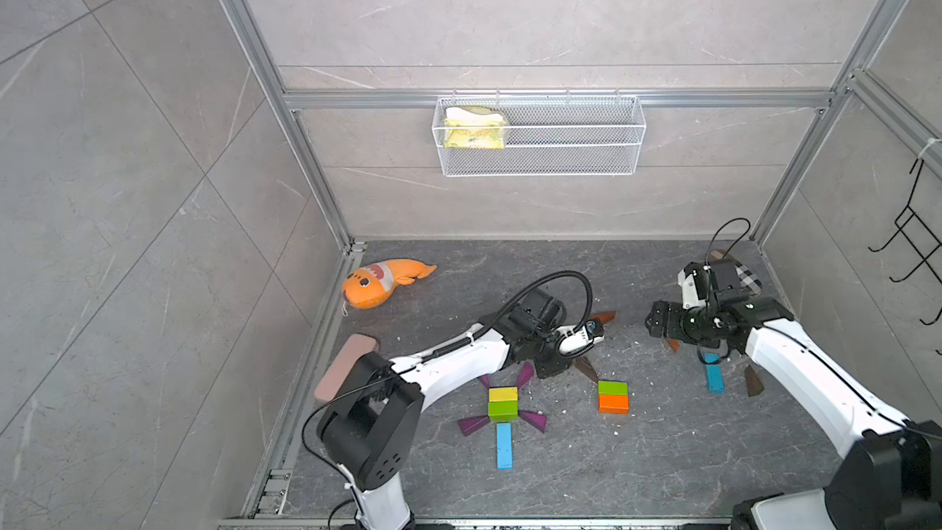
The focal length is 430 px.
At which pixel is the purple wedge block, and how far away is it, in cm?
(478, 421), 87.3 cm
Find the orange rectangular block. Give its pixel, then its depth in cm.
(611, 404), 89.7 cm
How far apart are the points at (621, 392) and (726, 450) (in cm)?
23.0
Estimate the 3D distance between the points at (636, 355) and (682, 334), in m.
0.250
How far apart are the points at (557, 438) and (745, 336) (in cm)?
44.9
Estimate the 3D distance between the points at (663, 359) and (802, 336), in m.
0.457
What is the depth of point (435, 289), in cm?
112.5
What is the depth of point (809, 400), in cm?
49.9
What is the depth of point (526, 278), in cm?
114.4
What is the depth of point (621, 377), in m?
0.964
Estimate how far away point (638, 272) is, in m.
1.159
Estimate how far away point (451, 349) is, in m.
0.560
